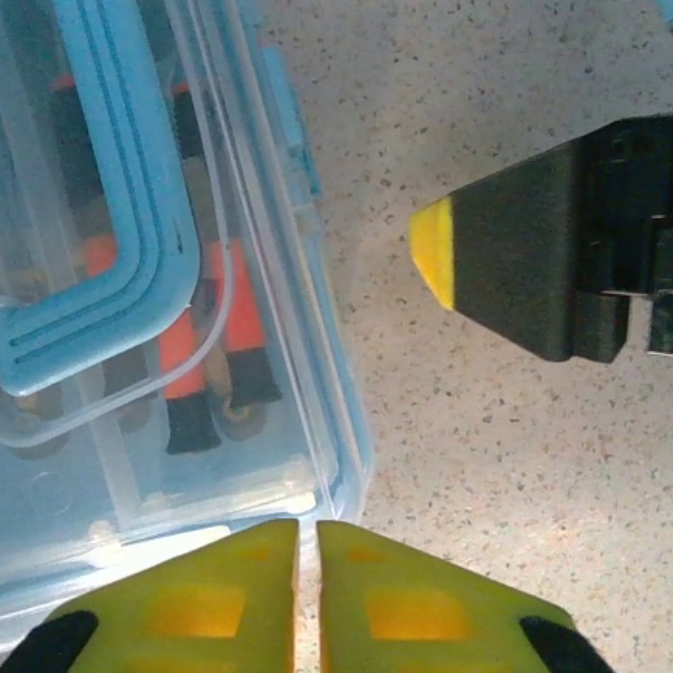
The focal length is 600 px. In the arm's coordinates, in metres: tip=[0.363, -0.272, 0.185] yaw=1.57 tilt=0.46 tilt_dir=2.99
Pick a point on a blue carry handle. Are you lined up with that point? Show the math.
Blue carry handle: at (87, 324)
Spot straight below the gripper: (281, 405)
Gap right in the image ≈ -0.047 m
Gap up in the image ≈ 0.036 m
Image right, in the arm's axes = (cos(yaw), sin(yaw)) = (cos(1.57), sin(1.57)) = (0.001, 1.000)
Image up, in the arm's axes = (-sin(yaw), cos(yaw)) = (-1.000, 0.001)
Move = gap right × image right + gap up × image up = -0.047 × (0.001, 1.000) + 0.036 × (-1.000, 0.001) = (-0.036, -0.047) m
Target = tip + move = (0.363, -0.272) + (-0.036, -0.047) = (0.327, -0.319) m
Distance to move = √((-0.036)² + (-0.047)²) = 0.059 m
Lined up (within 0.02 m)? 0.059 ≥ 0.02, so no
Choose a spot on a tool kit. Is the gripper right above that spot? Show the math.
Tool kit: at (76, 367)
Spot straight below the gripper: (281, 405)
Gap right in the image ≈ -0.050 m
Gap up in the image ≈ 0.026 m
Image right, in the arm's axes = (cos(yaw), sin(yaw)) = (cos(1.57), sin(1.57)) = (0.001, 1.000)
Image up, in the arm's axes = (-sin(yaw), cos(yaw)) = (-1.000, 0.001)
Move = gap right × image right + gap up × image up = -0.050 × (0.001, 1.000) + 0.026 × (-1.000, 0.001) = (-0.026, -0.050) m
Target = tip + move = (0.363, -0.272) + (-0.026, -0.050) = (0.337, -0.322) m
Distance to move = √((-0.026)² + (-0.050)²) = 0.056 m
Lined up (within 0.02 m)? 0.056 ≥ 0.02, so no
